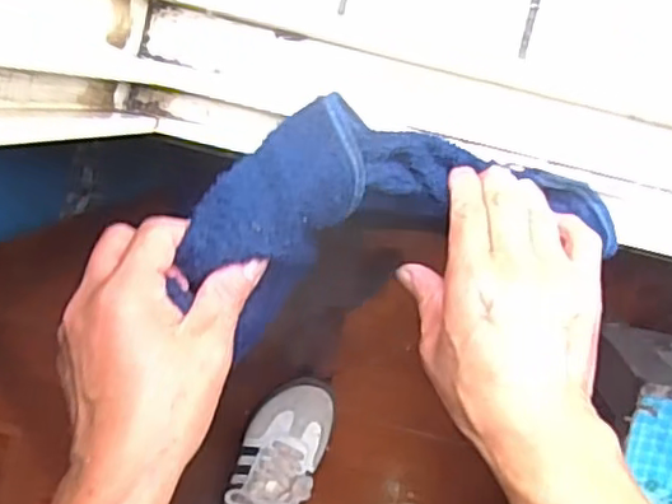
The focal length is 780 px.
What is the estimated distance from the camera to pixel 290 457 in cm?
88.6

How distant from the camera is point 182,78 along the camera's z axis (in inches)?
16.36

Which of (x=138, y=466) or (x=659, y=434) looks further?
(x=659, y=434)

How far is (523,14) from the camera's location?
1.396ft

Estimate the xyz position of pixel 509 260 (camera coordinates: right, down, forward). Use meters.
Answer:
(0.078, 0.004, 0.346)

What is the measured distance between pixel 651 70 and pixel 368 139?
0.17 metres

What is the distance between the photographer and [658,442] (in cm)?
65.0

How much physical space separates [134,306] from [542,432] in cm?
17.5

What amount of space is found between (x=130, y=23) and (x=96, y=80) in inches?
1.67

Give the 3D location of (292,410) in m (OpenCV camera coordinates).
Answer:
(-0.049, 0.178, 0.893)

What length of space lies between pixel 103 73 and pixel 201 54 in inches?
2.42

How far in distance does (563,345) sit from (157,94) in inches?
9.97

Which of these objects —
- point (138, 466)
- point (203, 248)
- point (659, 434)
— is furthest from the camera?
point (659, 434)

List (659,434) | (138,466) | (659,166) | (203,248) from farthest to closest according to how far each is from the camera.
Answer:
1. (659,434)
2. (659,166)
3. (203,248)
4. (138,466)

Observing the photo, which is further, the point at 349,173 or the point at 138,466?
the point at 349,173

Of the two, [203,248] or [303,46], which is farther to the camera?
[303,46]

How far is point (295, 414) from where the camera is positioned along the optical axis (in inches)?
35.19

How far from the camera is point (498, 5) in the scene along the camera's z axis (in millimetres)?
427

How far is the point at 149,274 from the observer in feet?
1.11

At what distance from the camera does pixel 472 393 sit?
0.33 m

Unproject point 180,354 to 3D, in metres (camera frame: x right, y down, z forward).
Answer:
(-0.064, 0.042, 0.329)

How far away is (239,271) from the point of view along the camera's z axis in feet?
1.19

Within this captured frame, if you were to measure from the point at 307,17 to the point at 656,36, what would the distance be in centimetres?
19.6
